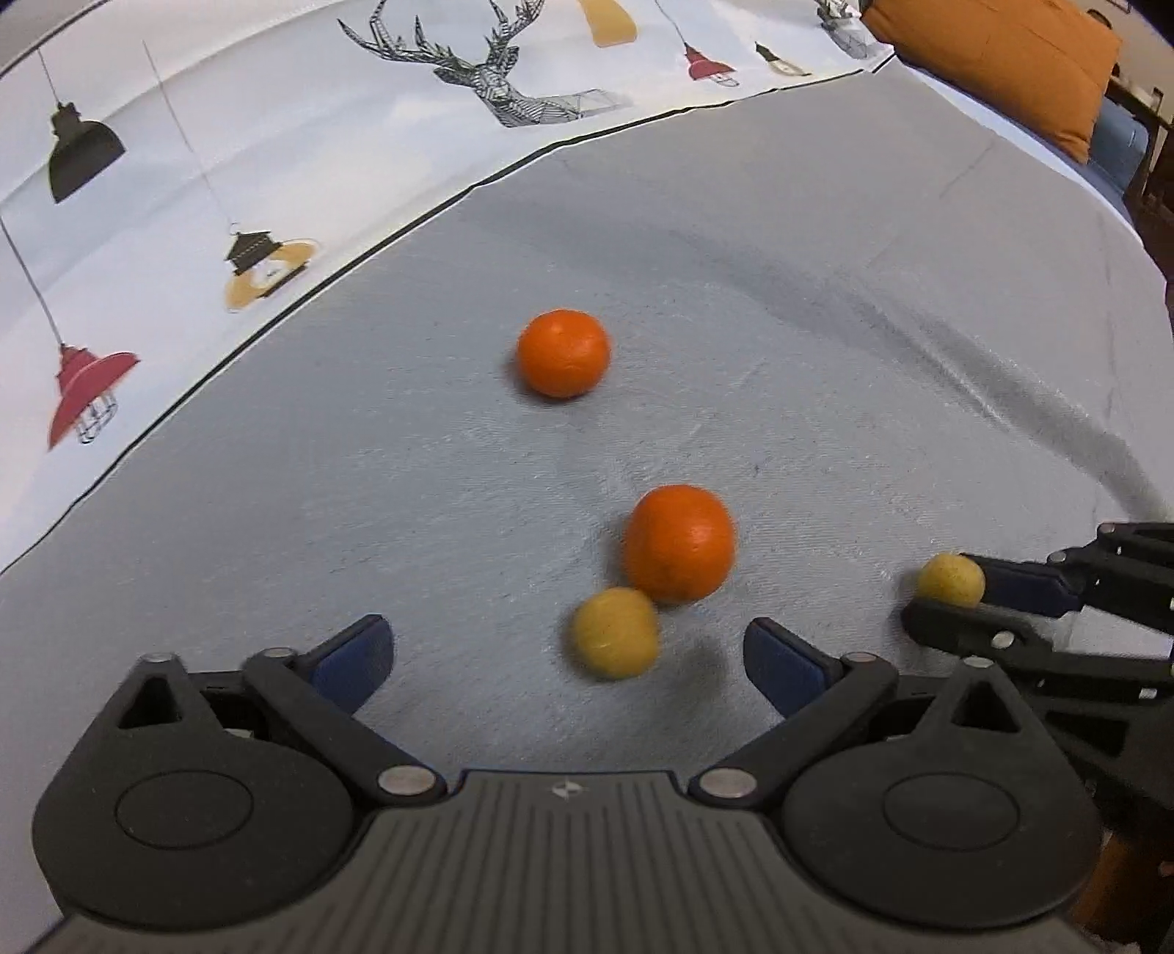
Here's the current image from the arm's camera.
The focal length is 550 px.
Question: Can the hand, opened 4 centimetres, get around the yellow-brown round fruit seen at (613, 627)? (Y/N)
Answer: Y

